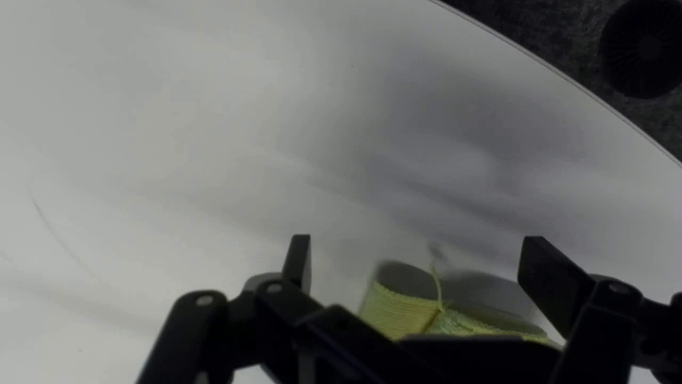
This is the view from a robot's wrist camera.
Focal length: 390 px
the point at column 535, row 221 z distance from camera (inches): 8.2
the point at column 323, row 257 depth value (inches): 8.3
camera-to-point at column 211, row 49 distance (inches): 7.7
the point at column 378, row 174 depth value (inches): 8.1
